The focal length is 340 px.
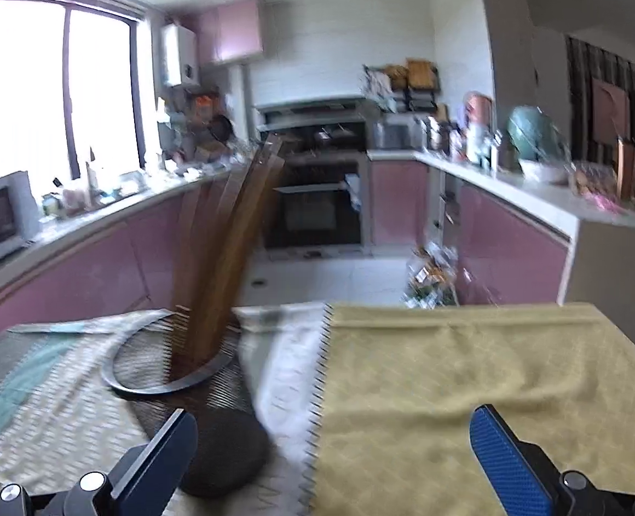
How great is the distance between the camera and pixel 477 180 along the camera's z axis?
0.986m

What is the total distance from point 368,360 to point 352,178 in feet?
7.077

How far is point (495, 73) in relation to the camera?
137.7 centimetres

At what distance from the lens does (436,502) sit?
0.151 m

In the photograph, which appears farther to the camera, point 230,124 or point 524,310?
point 230,124

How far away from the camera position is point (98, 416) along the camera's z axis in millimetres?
240

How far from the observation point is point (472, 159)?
5.227ft

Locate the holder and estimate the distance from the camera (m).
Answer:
(204,394), 0.146 m

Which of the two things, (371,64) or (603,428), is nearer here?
(603,428)

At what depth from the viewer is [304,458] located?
19.7cm

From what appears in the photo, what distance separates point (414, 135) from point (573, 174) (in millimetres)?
2084

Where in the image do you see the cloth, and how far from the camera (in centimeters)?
(494, 378), 24.4 centimeters

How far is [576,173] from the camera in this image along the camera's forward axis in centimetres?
66.3

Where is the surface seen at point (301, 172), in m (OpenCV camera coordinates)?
(-0.118, -0.622, 2.381)

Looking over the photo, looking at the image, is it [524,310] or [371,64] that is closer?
[524,310]

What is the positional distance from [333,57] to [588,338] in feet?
9.533

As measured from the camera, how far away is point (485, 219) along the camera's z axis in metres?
0.976

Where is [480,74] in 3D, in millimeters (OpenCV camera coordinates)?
(887, -1091, 1547)

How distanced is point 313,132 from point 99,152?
61.68 inches
